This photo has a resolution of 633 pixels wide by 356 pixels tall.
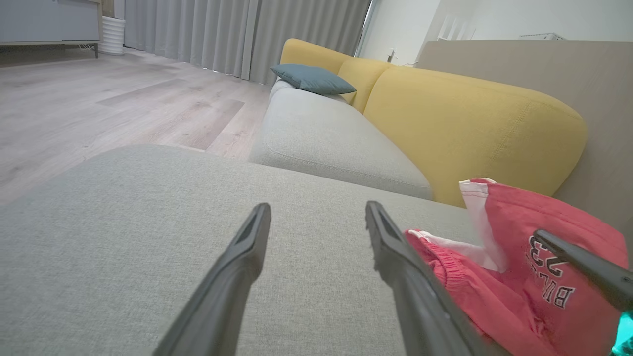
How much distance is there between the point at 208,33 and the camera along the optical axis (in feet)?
10.30

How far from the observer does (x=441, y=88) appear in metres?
0.92

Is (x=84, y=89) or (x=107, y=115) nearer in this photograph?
(x=107, y=115)

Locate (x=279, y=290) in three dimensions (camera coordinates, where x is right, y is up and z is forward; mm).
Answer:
(-35, -97, 229)

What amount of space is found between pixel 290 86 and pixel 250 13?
88.20 inches

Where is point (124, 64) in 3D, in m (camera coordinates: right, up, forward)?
(-1.898, 1.230, 2.310)

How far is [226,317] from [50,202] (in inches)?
13.22

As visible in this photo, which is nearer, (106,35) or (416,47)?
(416,47)

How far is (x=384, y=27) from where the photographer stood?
8.220 feet

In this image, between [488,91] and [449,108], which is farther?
[449,108]

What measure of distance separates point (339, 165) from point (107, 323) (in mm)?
565

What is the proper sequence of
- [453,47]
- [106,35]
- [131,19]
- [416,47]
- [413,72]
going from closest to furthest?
[413,72] < [453,47] < [416,47] < [106,35] < [131,19]

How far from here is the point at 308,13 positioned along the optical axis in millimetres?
3168

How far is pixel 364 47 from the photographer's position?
3.10m

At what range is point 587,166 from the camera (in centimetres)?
66.2

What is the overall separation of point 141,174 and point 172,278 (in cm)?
19.8

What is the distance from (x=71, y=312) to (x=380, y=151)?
30.73 inches

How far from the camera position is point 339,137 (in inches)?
30.66

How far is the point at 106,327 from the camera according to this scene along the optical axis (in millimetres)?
167

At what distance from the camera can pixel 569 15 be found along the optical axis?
1.00m

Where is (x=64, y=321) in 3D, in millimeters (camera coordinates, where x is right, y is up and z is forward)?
(-181, -95, 162)

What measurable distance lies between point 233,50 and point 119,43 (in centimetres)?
128.9

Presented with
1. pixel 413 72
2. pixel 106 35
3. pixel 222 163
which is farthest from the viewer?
pixel 106 35
